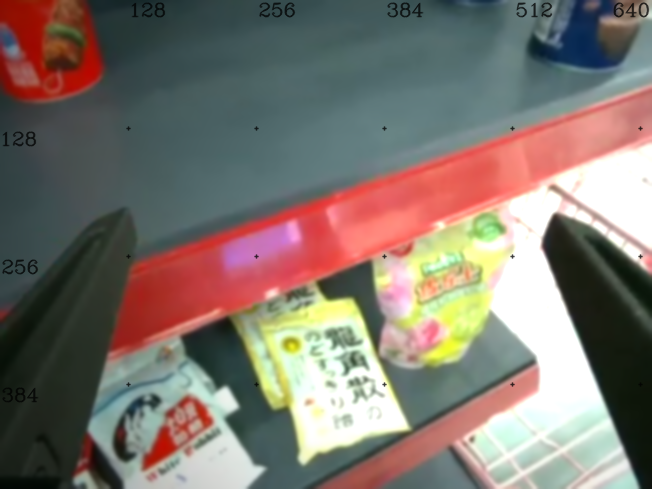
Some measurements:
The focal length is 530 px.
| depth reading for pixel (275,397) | 62.3 cm |
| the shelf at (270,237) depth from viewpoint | 25.8 cm |
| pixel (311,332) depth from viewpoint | 66.9 cm |
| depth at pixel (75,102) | 33.1 cm |
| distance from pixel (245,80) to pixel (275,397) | 39.7 cm |
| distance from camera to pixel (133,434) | 54.7 cm |
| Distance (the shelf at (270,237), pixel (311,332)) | 42.7 cm |
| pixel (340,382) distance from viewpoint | 62.3 cm |
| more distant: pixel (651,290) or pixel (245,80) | pixel (245,80) |
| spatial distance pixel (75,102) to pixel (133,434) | 36.5 cm |
